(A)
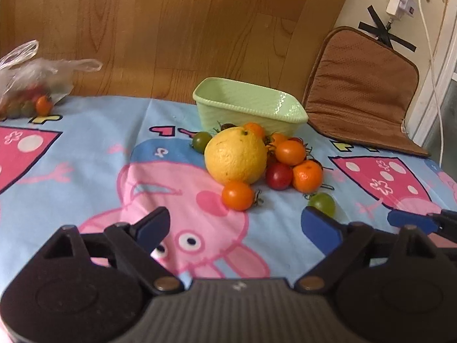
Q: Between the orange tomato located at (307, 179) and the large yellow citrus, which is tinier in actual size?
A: the orange tomato
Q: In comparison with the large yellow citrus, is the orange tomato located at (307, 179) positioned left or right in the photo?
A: right
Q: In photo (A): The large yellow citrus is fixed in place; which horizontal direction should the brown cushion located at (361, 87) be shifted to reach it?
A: left
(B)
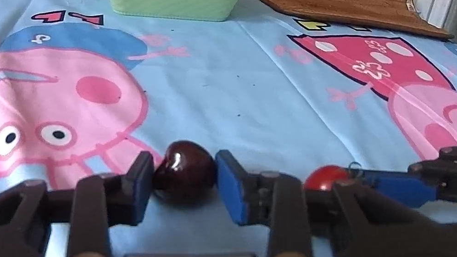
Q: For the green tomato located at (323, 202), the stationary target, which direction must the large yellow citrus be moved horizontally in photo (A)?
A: right
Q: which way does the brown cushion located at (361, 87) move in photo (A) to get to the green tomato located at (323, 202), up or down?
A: down
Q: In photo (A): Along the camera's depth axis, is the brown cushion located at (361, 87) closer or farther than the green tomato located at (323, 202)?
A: farther
